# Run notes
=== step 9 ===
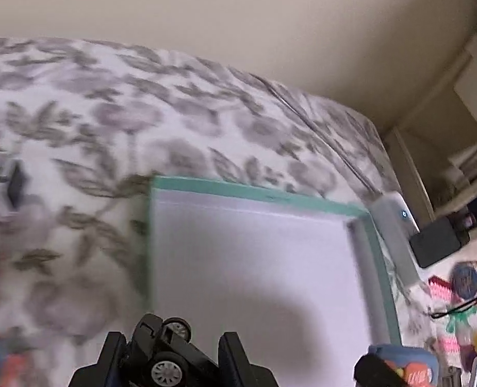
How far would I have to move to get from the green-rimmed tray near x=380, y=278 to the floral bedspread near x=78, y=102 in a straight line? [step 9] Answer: around 0.353 m
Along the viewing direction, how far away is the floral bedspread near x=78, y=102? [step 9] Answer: around 0.289 m
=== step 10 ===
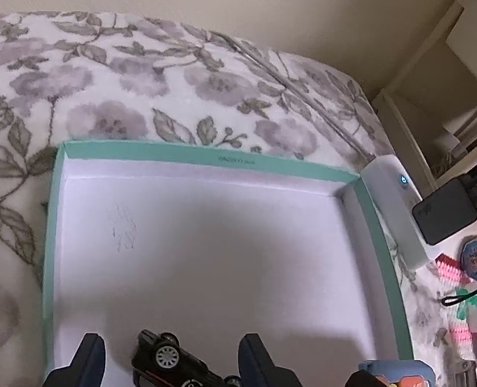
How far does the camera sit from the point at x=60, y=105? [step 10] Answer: around 0.212 m
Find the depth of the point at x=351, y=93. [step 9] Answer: around 0.521 m
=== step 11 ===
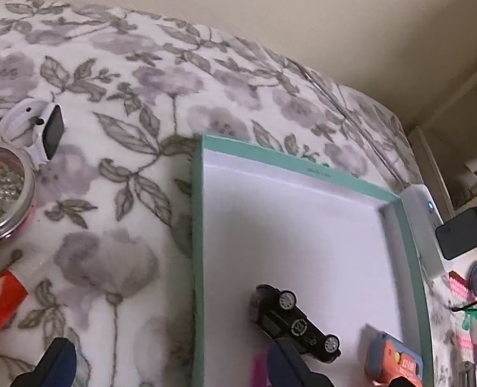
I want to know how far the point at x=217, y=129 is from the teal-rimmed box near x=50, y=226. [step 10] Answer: around 0.163 m
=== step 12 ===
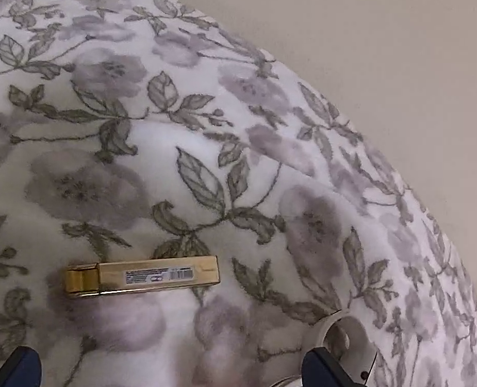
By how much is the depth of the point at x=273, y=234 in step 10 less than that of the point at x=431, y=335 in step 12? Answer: 0.046 m
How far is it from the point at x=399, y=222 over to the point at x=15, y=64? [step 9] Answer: around 0.499 m
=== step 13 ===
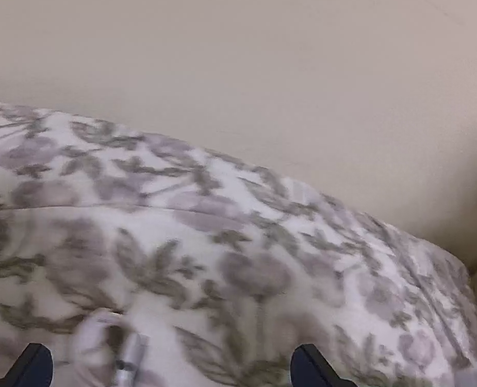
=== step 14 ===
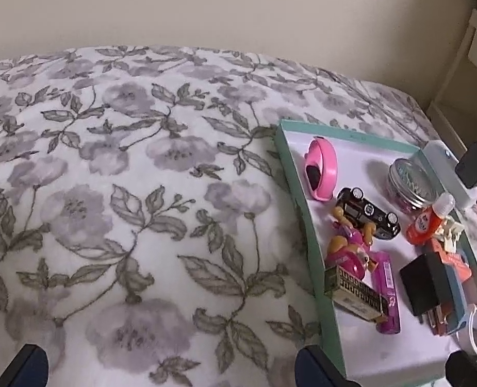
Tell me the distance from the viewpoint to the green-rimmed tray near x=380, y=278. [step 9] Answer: around 0.294 m
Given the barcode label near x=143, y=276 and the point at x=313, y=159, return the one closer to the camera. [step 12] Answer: the barcode label near x=143, y=276
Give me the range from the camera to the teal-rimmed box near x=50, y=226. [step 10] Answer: around 0.131 m
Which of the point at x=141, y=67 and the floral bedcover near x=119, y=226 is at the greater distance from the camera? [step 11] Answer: the point at x=141, y=67
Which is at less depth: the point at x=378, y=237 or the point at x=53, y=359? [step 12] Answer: the point at x=53, y=359
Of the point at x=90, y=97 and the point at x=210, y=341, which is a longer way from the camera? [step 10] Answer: the point at x=90, y=97
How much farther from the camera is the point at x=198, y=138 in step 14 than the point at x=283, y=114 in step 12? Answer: 0.056 m
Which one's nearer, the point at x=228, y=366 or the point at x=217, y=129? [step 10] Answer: the point at x=228, y=366
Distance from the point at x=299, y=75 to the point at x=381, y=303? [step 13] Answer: around 0.264 m
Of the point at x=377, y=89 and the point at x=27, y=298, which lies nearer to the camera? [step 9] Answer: the point at x=27, y=298
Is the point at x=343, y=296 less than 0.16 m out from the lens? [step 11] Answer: no
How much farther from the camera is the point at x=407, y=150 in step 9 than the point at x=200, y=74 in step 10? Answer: 0.277 m
